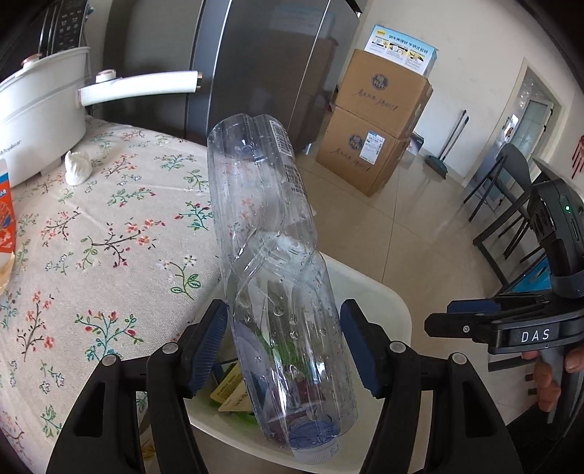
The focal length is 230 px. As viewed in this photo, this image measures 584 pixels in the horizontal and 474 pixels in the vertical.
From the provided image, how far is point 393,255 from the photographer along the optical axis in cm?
74.5

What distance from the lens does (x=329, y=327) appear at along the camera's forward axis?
10.2 centimetres

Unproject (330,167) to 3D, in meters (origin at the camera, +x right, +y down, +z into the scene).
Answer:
(0.216, -0.372, 1.007)

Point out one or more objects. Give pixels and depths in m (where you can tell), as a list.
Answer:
- small white wad (77, 168)
- grey fridge (263, 62): 0.389 m
- white electric pot (37, 109)
- floral cloth (91, 237)
- white trash bin (387, 303): 0.249 m
- clear crumpled plastic bottle (270, 263)

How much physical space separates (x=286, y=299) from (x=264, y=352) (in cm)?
2.6

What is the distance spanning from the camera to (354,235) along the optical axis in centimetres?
75.2

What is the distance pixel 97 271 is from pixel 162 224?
0.070 metres

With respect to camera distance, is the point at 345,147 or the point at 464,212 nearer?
the point at 345,147

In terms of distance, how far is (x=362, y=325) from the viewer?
87 mm

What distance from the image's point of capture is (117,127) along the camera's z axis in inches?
11.03

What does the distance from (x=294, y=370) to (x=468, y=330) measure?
0.380ft

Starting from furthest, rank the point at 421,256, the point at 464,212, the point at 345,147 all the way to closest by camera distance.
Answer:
1. the point at 464,212
2. the point at 345,147
3. the point at 421,256

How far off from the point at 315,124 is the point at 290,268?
1.040 meters

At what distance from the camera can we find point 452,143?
1.710 meters

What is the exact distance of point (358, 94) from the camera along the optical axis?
732 millimetres

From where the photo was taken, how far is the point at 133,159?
22.3 cm

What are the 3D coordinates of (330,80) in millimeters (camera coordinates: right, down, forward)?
(197, -728, 770)

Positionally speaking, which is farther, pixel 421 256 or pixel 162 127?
pixel 421 256
